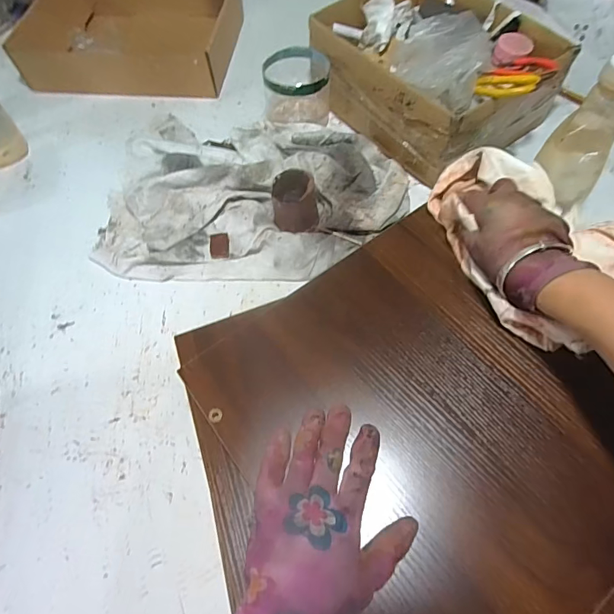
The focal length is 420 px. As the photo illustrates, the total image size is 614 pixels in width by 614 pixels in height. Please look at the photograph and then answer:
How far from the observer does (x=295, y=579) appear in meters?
0.282

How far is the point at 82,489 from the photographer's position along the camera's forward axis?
1.474ft

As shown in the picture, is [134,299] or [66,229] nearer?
[134,299]

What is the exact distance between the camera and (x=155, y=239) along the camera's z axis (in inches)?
23.09

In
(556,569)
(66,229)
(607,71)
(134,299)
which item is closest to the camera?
(556,569)

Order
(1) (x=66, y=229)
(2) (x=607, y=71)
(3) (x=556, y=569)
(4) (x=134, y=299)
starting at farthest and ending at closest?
(1) (x=66, y=229) → (4) (x=134, y=299) → (2) (x=607, y=71) → (3) (x=556, y=569)

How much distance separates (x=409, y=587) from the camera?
1.002 feet

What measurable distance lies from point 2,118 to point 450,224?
70.1 cm

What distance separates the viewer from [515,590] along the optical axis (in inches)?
11.93

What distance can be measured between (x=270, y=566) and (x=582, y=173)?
0.494 metres

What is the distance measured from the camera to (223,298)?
0.559 meters

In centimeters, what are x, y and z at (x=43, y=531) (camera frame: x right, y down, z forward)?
(-27.1, 23.2, 43.4)

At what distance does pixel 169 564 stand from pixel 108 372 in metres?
0.228

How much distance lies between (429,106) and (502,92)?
3.59 inches

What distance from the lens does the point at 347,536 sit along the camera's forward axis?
30.0 centimetres

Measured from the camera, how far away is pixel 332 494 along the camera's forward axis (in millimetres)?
319

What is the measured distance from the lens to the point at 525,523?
322 mm

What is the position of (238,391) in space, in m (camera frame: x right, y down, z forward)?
(-0.063, 0.077, 0.387)

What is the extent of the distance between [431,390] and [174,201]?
46.0 centimetres

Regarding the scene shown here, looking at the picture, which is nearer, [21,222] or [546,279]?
[546,279]

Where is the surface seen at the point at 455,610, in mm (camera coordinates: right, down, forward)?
(105, 215, 299)

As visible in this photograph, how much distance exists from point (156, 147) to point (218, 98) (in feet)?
0.542

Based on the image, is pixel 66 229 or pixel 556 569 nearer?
pixel 556 569
